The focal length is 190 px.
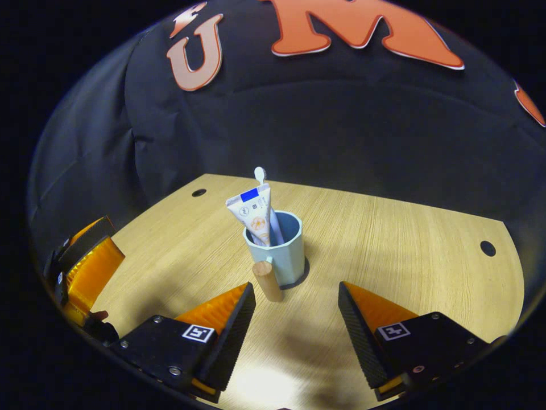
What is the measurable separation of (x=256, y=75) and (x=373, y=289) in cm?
50.3

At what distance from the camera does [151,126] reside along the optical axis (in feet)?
2.12

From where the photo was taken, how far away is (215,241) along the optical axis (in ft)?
1.18

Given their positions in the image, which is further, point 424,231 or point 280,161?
point 280,161

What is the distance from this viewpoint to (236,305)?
0.347ft

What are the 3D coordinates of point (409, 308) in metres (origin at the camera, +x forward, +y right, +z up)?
(0.160, 0.185, -0.164)

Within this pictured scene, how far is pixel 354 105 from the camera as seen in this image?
0.873 ft

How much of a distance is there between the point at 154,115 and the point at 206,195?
521 millimetres

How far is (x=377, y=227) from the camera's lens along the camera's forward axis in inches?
12.18

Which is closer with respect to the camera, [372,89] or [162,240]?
[372,89]

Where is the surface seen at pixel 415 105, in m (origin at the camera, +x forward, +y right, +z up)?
(0.196, 0.239, 0.204)

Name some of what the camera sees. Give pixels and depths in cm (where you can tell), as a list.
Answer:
- pale blue cup (283, 256): 20.0 cm
- toothpaste (255, 213)

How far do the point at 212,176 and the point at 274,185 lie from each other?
285 mm

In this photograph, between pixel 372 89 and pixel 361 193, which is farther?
pixel 361 193

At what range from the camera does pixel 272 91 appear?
1.055 feet

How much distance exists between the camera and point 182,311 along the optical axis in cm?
22.2

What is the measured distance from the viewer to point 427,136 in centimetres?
22.4

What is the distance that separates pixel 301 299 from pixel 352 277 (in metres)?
0.09
